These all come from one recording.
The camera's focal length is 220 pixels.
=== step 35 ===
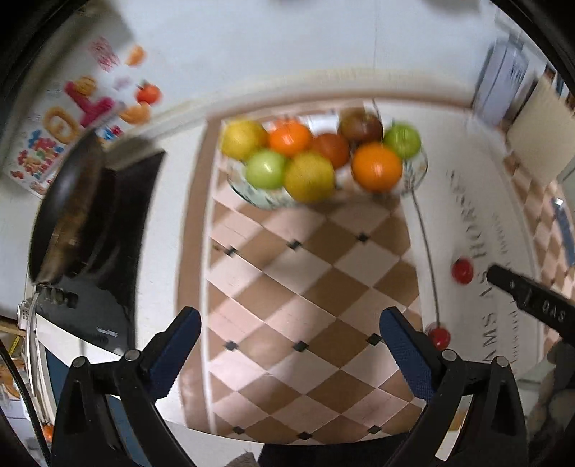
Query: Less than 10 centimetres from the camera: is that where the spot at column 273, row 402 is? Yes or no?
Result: no
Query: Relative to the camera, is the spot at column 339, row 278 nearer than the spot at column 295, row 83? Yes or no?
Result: yes
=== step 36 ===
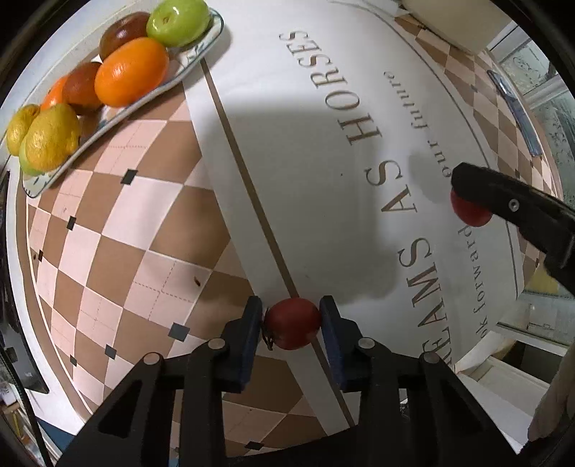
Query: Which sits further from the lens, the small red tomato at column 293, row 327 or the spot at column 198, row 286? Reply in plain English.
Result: The farther one is the spot at column 198, row 286.
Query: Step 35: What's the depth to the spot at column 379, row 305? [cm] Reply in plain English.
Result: Looks like 22.9 centimetres.
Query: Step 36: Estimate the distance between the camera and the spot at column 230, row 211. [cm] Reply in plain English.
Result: 13.2 centimetres from the camera.
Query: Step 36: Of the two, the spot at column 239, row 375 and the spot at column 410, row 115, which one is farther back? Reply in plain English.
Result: The spot at column 410, row 115 is deeper.
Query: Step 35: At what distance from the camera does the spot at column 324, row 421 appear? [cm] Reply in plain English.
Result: It's about 19.3 centimetres away.
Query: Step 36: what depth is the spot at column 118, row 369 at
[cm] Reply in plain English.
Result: Roughly 12.5 centimetres.
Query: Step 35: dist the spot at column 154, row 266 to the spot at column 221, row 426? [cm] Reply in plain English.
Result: It's about 25.6 centimetres.
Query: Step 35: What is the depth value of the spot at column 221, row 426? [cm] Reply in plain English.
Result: Its depth is about 20.6 centimetres.
